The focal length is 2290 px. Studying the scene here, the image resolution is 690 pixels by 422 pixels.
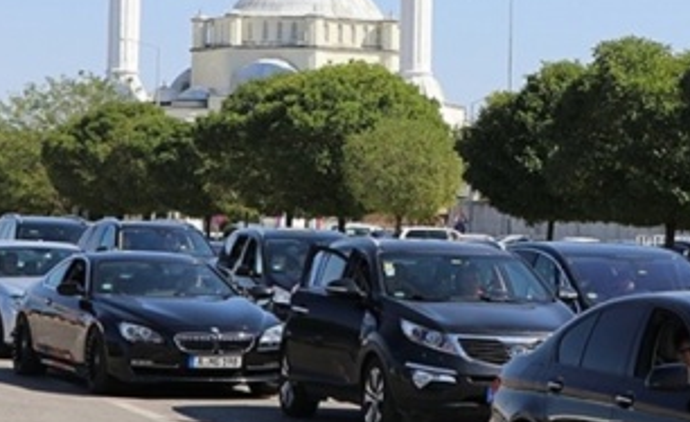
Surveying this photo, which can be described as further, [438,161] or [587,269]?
[438,161]

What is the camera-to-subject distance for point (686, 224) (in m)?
58.9

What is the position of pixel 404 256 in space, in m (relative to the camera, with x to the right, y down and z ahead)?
(0.49, 0.37, 18.75)

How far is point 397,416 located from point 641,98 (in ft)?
137

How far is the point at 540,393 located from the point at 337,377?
6.21 m

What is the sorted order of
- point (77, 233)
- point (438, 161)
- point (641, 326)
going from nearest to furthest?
point (641, 326), point (77, 233), point (438, 161)

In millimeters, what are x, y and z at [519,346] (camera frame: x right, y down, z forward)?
(1314, 1017, 17185)

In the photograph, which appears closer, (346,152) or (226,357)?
(226,357)

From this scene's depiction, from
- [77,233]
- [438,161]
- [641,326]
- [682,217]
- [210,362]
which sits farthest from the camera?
[438,161]

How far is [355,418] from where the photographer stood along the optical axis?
2020 centimetres

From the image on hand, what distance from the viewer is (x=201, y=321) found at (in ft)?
71.8

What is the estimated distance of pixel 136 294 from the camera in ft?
75.1

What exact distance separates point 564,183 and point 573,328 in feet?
159

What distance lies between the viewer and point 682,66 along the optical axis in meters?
59.7

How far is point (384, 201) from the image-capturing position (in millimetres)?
76528

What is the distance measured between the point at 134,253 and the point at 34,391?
182 centimetres

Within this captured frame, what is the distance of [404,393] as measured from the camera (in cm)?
1726

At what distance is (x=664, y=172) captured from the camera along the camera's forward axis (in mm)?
58132

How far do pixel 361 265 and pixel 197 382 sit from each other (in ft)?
12.9

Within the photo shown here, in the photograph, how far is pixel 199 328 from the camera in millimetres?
21749

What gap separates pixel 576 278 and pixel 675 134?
36.7 metres

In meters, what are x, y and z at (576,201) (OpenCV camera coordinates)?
(6.32, -0.24, 62.38)

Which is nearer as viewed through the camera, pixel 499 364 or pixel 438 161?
pixel 499 364
